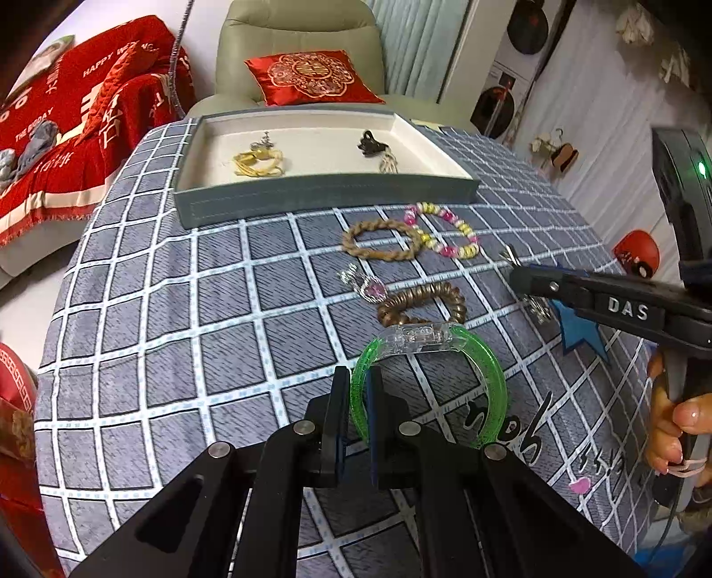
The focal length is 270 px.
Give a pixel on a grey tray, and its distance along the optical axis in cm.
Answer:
(320, 197), 20.8 cm

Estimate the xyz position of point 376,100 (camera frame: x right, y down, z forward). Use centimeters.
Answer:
(6.2, -72.6, 77.9)

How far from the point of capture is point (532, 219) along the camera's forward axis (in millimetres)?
310

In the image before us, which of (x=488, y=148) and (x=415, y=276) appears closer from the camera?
(x=415, y=276)

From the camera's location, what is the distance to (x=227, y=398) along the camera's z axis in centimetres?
12.2

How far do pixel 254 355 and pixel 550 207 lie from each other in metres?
0.485

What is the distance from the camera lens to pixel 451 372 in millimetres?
155

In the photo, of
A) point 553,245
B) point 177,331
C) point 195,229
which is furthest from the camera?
point 553,245

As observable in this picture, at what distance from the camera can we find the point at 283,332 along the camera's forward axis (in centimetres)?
15.0

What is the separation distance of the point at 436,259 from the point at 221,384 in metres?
0.176

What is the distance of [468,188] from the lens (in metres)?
0.256

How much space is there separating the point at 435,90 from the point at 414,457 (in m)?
1.425

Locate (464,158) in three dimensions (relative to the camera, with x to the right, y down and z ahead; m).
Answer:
(0.172, -0.237, 0.380)

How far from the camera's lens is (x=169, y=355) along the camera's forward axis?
0.127 m

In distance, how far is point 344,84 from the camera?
0.731 meters

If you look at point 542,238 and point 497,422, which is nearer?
point 497,422

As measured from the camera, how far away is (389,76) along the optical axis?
102.1cm

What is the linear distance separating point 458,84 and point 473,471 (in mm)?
1502

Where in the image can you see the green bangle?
(483, 369)
